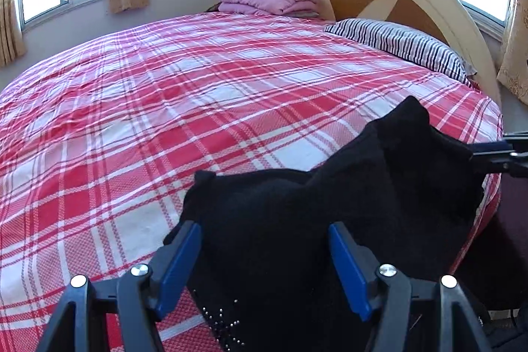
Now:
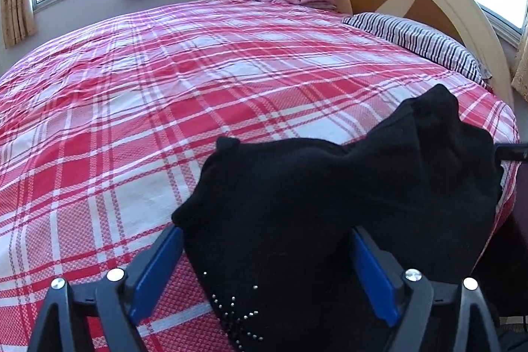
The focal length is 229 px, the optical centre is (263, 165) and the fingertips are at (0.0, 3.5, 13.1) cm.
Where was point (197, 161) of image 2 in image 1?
[185, 190]
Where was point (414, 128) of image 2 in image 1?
[379, 149]
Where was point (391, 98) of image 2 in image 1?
[368, 112]
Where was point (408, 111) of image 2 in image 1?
[372, 134]
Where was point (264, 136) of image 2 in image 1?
[244, 163]
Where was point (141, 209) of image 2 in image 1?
[139, 236]
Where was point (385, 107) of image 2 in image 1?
[362, 122]
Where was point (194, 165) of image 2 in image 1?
[182, 194]
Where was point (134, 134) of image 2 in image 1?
[126, 165]
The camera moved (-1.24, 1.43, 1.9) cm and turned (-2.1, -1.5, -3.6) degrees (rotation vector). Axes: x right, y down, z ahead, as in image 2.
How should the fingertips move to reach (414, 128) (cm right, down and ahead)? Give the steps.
Same point in image 1: (379, 149)
Lens distortion: too large to triangulate
Estimated depth: about 14.6 cm
Right of the camera: about 11.6 cm
Down from the camera: about -2.8 cm
From the fingertips = (right, down, depth) - fingertips = (11.6, -2.8, 14.6) - (0.0, 3.5, 13.1) = (11.6, -6.3, 1.5) cm
Would closing now pinch that exact spot? no
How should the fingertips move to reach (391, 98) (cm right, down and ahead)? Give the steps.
Same point in image 1: (368, 112)
Lens distortion: too large to triangulate
Estimated depth: about 26.3 cm
Right of the camera: about 17.2 cm
Down from the camera: about -8.9 cm
From the fingertips = (right, down, depth) - fingertips = (17.2, -8.9, 26.3) - (0.0, 3.5, 13.1) = (17.2, -12.4, 13.2) cm
Would closing now pinch that exact spot? no
